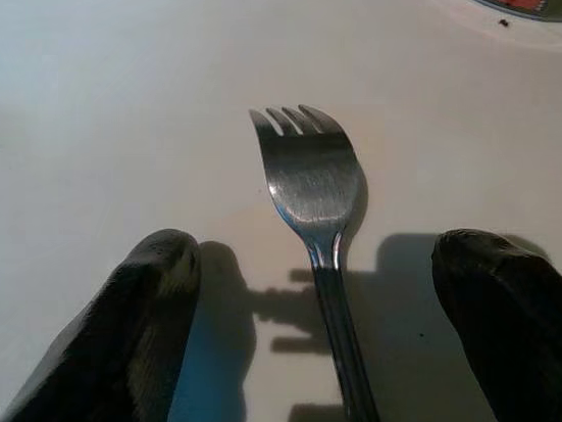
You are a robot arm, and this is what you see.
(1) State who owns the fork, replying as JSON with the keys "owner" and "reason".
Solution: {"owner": null, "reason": "The photo doesn't show who owns the fork, so I can't tell."}
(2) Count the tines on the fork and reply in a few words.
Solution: Four tines.
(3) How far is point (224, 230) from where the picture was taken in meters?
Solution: 0.115 m.
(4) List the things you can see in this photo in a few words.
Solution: A metal fork, two dark gripper fingers, a pale surface, and part of a round-edged object in the top right corner.
